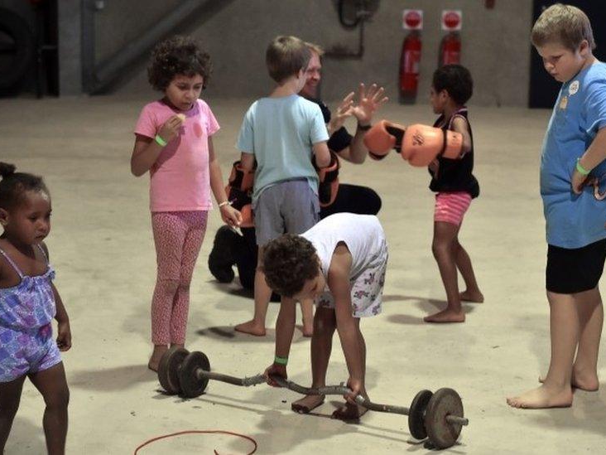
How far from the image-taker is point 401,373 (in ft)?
28.6

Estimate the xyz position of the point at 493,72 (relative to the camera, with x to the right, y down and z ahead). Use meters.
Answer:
(2.06, -1.67, 24.41)

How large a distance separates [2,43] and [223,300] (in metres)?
14.1

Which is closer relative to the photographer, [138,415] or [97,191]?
[138,415]

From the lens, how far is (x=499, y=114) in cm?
2317

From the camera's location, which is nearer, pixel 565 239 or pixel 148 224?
pixel 565 239

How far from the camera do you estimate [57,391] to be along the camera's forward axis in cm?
653

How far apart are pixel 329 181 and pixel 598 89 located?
2.19m

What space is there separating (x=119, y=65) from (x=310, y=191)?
15735 millimetres

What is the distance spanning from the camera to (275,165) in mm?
9012

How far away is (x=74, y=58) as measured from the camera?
2464 cm

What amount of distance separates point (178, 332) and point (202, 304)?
1715 millimetres

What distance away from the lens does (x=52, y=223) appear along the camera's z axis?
43.9 feet

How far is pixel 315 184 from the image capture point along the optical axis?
30.2 feet

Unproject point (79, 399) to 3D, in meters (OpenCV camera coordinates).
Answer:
(-0.80, 0.61, 8.11)

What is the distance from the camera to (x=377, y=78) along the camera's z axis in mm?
24626

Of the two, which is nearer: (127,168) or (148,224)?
(148,224)

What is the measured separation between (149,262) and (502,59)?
1300cm

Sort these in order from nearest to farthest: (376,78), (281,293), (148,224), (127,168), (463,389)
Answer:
(281,293) < (463,389) < (148,224) < (127,168) < (376,78)

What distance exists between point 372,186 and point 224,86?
9173 millimetres

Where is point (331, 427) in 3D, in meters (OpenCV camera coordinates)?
(0.10, 0.67, 7.60)

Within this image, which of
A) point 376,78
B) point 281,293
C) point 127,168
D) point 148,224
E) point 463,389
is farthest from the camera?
point 376,78

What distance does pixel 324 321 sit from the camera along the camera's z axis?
7.86 m
